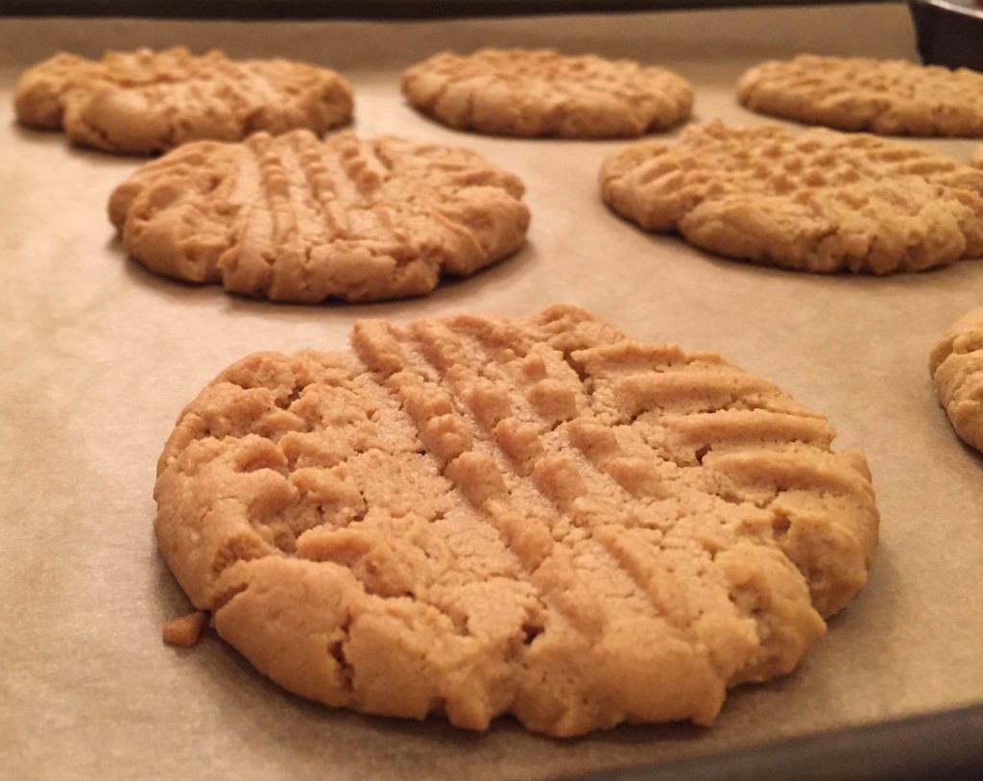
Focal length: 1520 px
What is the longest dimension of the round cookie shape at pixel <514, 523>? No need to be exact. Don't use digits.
Seven centimetres
